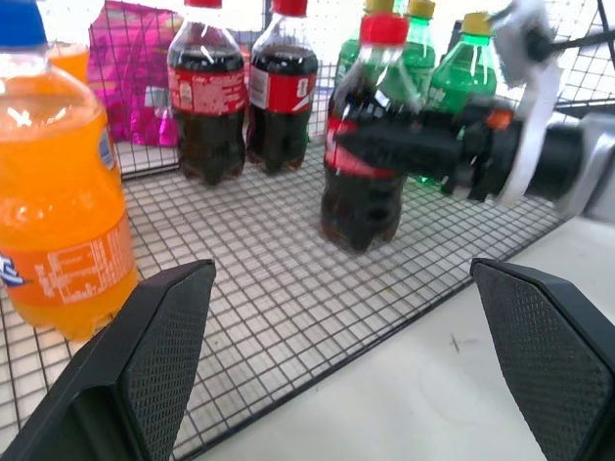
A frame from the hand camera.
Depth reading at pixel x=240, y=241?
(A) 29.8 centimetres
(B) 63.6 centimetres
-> A
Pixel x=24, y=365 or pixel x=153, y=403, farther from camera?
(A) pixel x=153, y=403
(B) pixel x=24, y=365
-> B
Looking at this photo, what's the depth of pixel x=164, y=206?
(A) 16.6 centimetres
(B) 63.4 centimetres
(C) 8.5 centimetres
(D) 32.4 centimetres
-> D
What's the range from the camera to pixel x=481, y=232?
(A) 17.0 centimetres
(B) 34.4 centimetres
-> B
